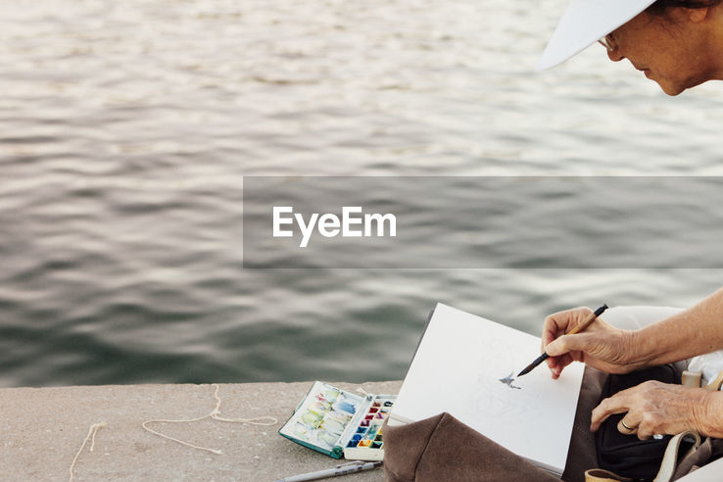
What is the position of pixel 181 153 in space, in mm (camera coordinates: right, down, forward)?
(-1193, -585, 7259)

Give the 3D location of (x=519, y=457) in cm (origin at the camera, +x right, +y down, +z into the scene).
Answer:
(32, 43, 215)

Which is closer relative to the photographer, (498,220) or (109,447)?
(109,447)

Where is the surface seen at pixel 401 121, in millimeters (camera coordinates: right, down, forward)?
(291, -871, 7866)

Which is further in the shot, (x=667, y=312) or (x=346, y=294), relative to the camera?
(x=346, y=294)

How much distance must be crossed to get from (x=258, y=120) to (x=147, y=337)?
3.33 meters

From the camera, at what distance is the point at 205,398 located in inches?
114

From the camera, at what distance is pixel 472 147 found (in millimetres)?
7284

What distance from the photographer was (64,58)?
9.75 meters

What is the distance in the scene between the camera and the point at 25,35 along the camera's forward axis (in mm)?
10707

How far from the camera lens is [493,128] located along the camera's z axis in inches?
304

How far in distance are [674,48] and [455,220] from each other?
421cm

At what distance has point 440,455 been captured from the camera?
2.15 metres

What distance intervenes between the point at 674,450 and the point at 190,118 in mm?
6360

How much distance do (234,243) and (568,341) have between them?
3.69 meters

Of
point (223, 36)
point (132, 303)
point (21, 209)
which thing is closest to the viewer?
point (132, 303)

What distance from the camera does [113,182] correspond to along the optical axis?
668cm

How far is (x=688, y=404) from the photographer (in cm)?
206

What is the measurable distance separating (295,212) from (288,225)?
0.16 meters

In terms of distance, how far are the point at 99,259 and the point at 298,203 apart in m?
1.25

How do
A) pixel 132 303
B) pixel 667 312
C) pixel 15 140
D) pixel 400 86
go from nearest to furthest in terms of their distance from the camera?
pixel 667 312
pixel 132 303
pixel 15 140
pixel 400 86

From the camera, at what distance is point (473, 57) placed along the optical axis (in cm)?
975

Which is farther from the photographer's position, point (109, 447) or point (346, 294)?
point (346, 294)
